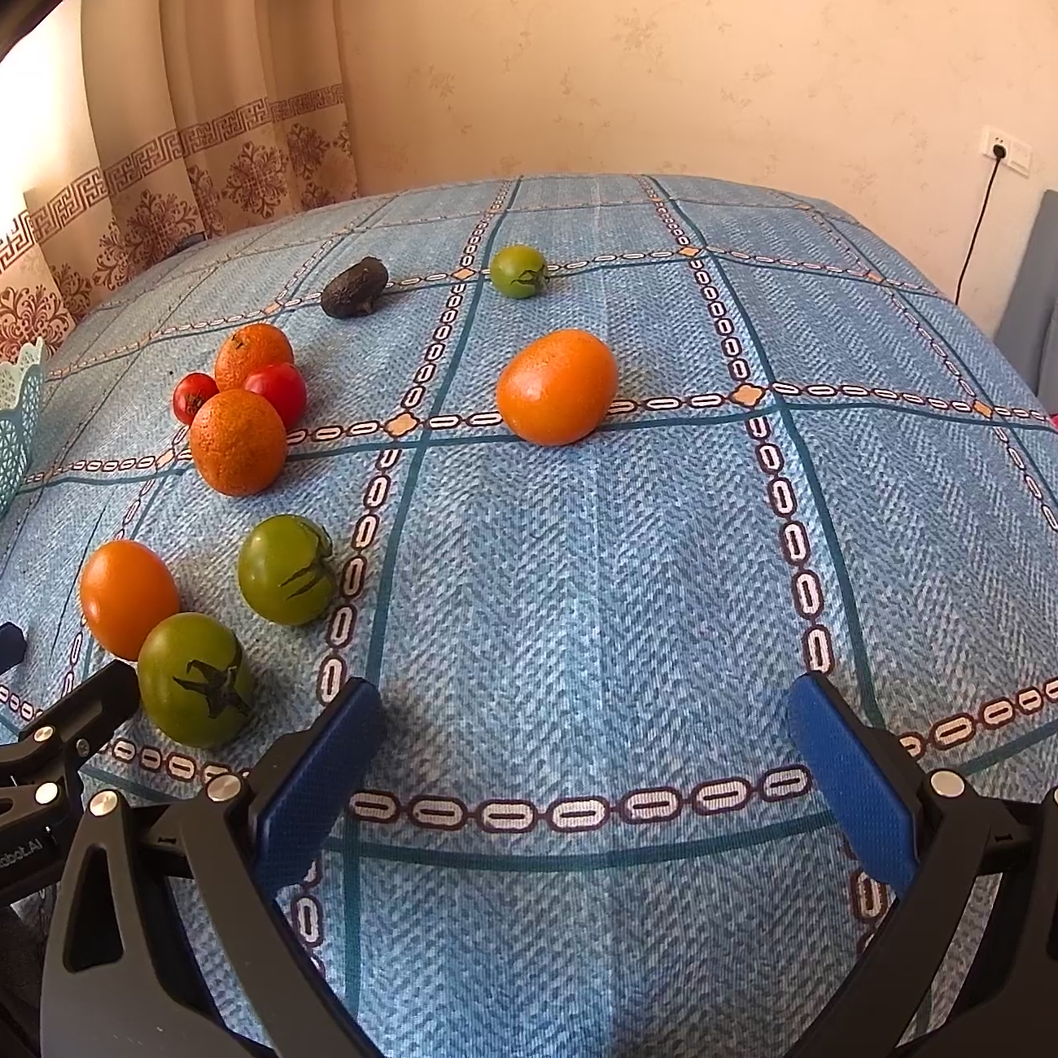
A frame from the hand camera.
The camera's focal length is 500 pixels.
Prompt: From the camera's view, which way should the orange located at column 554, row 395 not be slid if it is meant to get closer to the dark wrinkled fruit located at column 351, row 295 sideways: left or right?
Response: Right

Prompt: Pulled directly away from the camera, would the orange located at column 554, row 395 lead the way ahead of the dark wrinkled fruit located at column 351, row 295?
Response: No

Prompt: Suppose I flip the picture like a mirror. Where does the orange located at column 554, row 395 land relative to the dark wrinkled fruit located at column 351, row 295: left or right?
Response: Left

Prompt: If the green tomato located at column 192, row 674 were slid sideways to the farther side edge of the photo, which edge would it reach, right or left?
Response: Right

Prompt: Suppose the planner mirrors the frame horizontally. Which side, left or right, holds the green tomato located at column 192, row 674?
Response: Right

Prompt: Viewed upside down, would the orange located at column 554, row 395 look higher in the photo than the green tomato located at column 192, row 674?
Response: No

